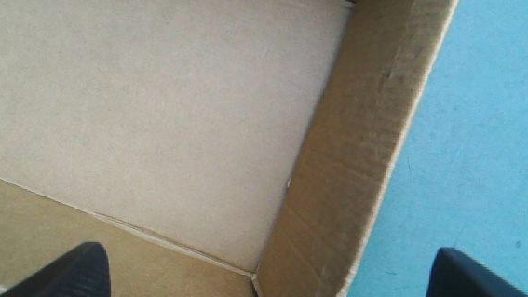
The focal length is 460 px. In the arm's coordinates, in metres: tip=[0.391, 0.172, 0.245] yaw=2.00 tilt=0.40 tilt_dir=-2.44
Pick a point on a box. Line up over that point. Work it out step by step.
Box: at (197, 113)
Going straight down, the gripper lands at: (291, 222)
Error right in the picture ≈ -0.060 m
Error up in the picture ≈ 0.061 m
Picture right, in the arm's axes = (cos(yaw), sin(yaw)) = (cos(2.00), sin(2.00)) = (-0.416, 0.909)
Picture up, in the arm's axes = (-sin(yaw), cos(yaw)) = (-0.909, -0.416)
Move = error right × picture right + error up × picture up = -0.060 × (-0.416, 0.909) + 0.061 × (-0.909, -0.416) = (-0.030, -0.080) m
Goal = tip + move = (0.391, 0.172) + (-0.030, -0.080) = (0.361, 0.092) m
Distance to move = √((-0.030)² + (-0.080)²) = 0.085 m
Already lined up (within 0.02 m)? 0.085 ≥ 0.02, so no
